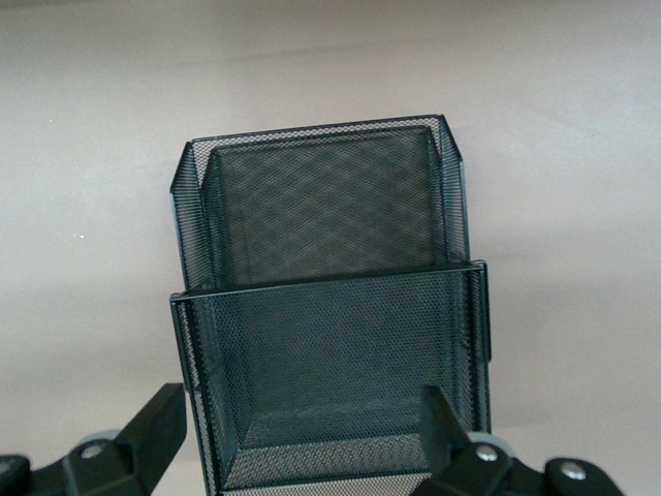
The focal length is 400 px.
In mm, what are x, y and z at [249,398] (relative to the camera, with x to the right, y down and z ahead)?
(-98, 174, 465)

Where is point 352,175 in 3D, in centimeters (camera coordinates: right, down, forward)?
(2.2, -8.3, 44.8)

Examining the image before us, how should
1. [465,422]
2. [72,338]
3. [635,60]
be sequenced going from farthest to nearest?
1. [72,338]
2. [635,60]
3. [465,422]

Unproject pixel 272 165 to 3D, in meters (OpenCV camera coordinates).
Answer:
(-0.068, -0.094, 0.447)

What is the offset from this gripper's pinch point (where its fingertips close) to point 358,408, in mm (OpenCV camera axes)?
(41, 128, 307)

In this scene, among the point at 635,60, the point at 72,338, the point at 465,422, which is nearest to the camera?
the point at 465,422

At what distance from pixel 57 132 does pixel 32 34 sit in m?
0.106

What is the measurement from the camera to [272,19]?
1.412 ft

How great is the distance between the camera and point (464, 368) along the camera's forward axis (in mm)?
371

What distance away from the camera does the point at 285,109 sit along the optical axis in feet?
1.452

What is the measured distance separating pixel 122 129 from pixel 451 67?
373 mm

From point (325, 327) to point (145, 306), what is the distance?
8.54 inches

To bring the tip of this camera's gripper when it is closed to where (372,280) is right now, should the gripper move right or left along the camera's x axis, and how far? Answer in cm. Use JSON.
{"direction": "right", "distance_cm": 4.2}

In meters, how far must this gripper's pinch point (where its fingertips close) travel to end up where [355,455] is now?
0.273

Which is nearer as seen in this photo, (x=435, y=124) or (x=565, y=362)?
(x=435, y=124)

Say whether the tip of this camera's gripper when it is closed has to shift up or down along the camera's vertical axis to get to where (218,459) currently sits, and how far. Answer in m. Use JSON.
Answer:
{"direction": "down", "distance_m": 0.133}

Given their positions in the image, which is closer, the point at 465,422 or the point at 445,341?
the point at 465,422

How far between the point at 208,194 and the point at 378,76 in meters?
0.224

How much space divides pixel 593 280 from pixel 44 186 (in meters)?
0.645

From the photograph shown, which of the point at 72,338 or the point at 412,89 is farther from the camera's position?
the point at 72,338

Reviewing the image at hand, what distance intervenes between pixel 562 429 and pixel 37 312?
0.653m

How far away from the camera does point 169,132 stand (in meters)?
0.448

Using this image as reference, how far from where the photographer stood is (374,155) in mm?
445

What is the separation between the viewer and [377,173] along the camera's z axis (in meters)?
0.447

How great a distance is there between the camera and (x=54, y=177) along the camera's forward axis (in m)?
0.455

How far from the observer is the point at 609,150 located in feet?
1.454

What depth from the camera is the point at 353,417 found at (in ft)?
1.523
